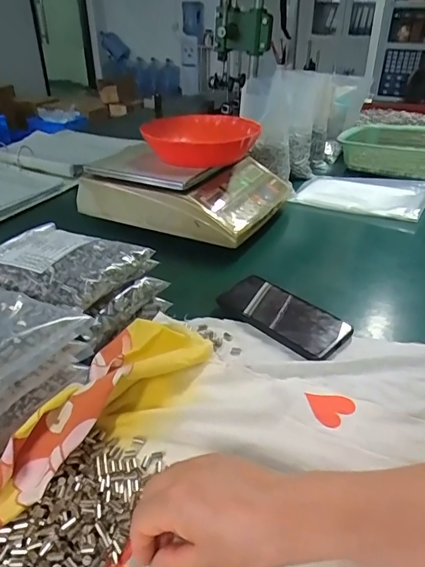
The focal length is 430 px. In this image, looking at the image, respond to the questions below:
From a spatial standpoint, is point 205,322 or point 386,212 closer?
point 205,322

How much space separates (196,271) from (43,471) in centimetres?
44.6

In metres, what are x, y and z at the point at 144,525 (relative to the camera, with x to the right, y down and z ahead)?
(-0.043, 0.154, 0.276)

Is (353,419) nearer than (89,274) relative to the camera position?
Yes

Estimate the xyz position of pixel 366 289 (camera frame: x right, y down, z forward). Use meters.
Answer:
(0.216, 0.009, 0.606)

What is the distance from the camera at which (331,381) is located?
1.466 ft

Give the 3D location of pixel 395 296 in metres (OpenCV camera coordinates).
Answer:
(0.247, 0.018, 0.583)

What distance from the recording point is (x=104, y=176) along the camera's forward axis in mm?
732

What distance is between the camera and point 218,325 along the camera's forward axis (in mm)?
538

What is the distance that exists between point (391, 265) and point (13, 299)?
1.737ft

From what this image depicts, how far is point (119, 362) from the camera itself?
430 millimetres

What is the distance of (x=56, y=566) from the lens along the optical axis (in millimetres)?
292

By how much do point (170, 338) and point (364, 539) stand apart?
0.263 metres

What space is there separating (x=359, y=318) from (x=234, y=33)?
1159 mm

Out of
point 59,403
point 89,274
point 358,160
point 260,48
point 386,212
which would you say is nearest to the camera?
point 59,403

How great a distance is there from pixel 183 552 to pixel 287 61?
181.8cm

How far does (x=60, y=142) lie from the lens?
125.5 cm

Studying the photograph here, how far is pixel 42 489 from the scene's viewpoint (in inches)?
12.95

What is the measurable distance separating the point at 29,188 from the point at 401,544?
977 millimetres

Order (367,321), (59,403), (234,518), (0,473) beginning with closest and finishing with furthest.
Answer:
(234,518), (0,473), (59,403), (367,321)

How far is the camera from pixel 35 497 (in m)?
0.325

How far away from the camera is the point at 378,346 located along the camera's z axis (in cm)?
49.6

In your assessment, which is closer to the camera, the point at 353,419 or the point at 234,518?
the point at 234,518
